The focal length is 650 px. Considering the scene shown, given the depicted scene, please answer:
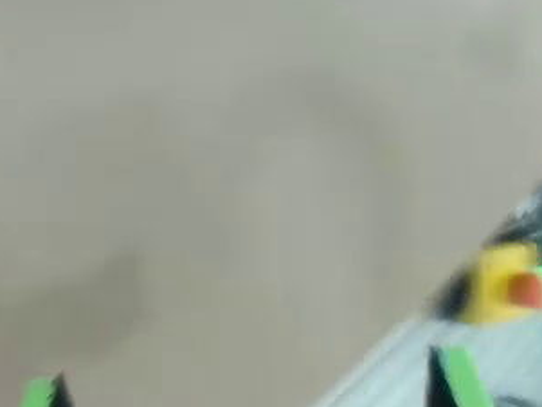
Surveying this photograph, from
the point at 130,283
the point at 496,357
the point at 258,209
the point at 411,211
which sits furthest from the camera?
the point at 496,357

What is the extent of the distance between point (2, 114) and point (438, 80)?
308 mm

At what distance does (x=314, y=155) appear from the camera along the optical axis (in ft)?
1.350

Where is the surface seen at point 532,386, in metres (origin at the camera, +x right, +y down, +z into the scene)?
(0.327, 0.227, 0.748)

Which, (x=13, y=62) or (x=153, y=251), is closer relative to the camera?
(x=13, y=62)

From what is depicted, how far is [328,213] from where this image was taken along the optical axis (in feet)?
1.371

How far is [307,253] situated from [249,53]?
0.130 m

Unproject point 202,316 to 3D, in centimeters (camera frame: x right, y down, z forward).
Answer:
(-4.0, 6.6, 37.3)

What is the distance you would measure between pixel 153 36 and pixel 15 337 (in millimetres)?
182

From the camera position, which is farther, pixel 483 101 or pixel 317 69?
pixel 483 101

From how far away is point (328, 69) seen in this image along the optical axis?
416 millimetres

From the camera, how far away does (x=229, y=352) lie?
38.3cm

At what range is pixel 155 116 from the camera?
0.356 m

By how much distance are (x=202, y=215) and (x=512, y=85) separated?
0.299m

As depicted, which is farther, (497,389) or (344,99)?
(497,389)

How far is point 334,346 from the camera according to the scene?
0.423 metres

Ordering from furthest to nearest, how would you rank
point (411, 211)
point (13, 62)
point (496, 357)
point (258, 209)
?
point (496, 357), point (411, 211), point (258, 209), point (13, 62)

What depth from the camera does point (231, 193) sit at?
0.382 meters

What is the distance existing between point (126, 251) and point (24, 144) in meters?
0.081

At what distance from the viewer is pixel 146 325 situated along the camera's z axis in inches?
14.02

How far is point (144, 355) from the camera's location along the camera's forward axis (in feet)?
1.167

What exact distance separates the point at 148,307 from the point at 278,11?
197 millimetres

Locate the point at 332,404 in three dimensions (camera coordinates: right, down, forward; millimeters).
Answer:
(59, 190, 595)
